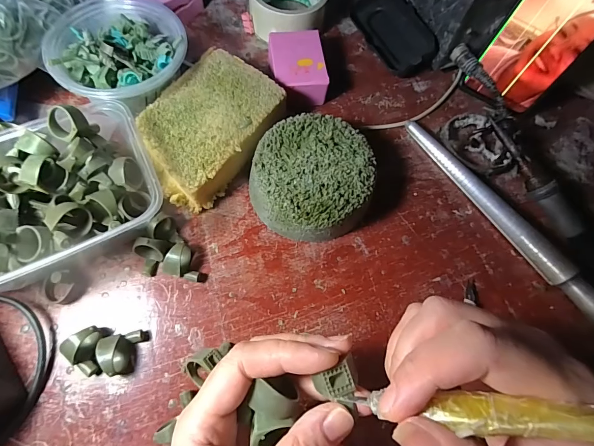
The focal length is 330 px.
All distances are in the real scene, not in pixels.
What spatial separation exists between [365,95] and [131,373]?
333 mm

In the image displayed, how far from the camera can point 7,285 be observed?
0.815ft

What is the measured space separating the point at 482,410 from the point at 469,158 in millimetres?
272

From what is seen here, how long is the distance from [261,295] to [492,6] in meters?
0.333

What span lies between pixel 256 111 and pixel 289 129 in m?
0.033

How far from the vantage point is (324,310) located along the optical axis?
0.904 feet

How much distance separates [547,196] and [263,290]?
0.252m

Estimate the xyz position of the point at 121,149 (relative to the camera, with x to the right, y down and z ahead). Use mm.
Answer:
(-155, -65, 284)

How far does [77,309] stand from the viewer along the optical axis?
25.8 centimetres

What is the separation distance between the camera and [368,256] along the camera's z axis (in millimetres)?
294

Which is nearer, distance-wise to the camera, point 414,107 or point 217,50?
point 217,50

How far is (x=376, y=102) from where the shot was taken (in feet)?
1.153

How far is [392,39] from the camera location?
367 mm

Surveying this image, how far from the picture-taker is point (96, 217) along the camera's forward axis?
24.6cm

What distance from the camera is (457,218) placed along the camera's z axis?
0.314m

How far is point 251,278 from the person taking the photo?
27.9 cm

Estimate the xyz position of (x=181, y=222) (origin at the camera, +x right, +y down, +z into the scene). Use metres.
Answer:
(-0.103, -0.002, 0.291)

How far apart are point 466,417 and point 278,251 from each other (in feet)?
0.597

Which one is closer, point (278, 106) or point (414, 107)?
point (278, 106)

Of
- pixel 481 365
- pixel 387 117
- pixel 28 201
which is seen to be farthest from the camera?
pixel 387 117

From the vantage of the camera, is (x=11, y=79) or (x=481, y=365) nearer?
(x=481, y=365)

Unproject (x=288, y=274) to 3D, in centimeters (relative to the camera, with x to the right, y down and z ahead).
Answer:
(-0.8, 4.2, 28.3)

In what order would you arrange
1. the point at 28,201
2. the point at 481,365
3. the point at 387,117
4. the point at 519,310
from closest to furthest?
the point at 481,365
the point at 28,201
the point at 519,310
the point at 387,117
